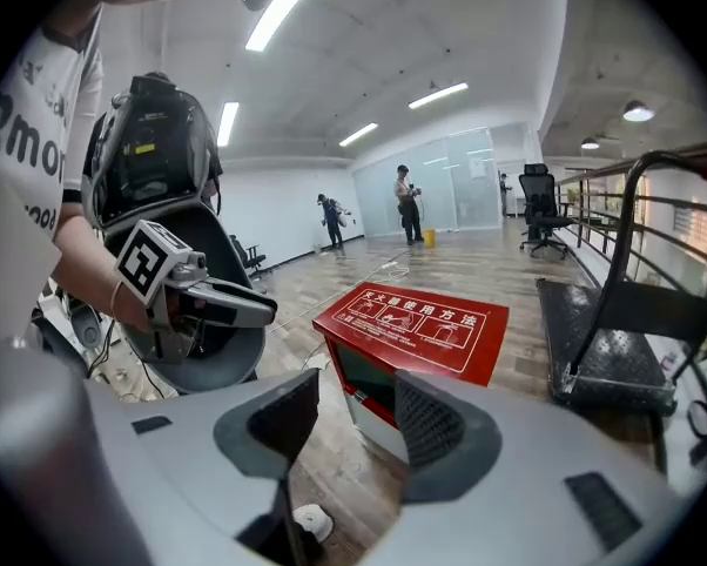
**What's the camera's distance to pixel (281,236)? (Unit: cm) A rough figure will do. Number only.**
456

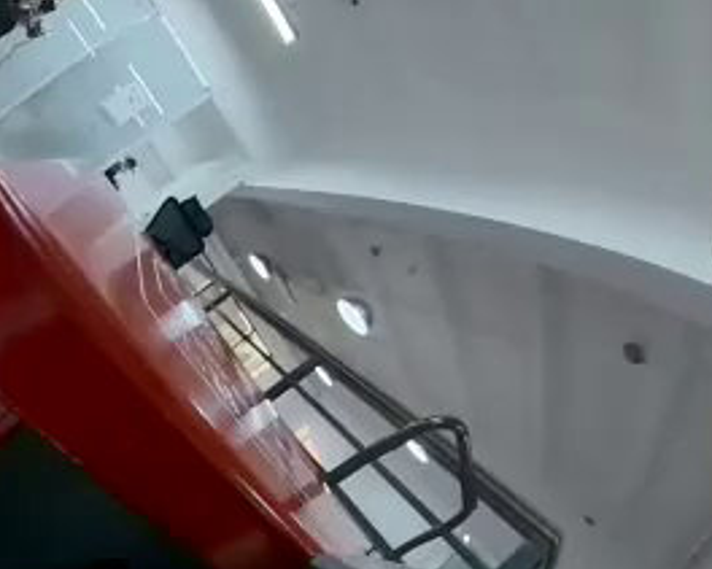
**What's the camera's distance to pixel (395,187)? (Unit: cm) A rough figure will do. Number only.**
322

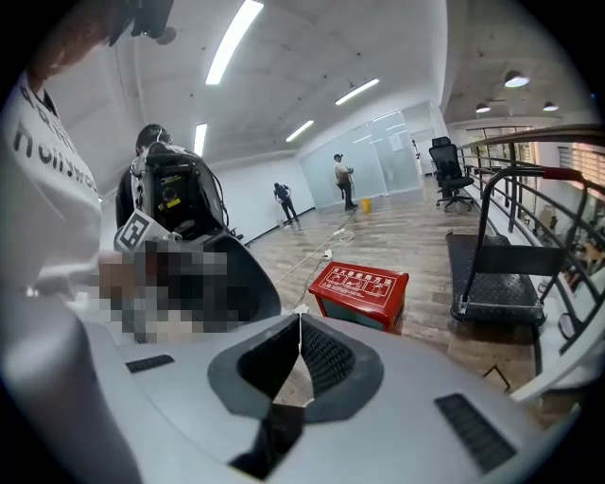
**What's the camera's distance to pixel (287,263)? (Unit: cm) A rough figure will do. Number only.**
221

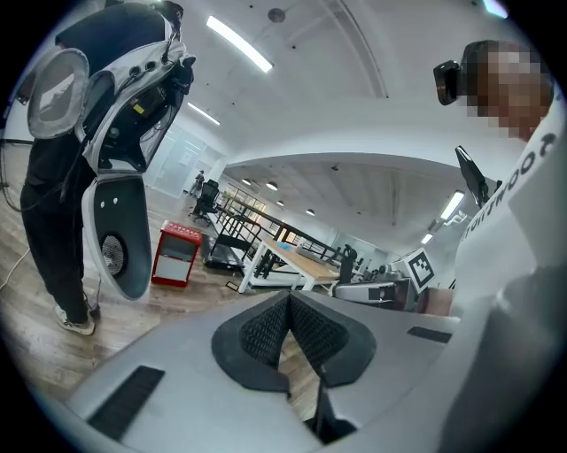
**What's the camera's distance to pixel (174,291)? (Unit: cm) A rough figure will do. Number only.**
93

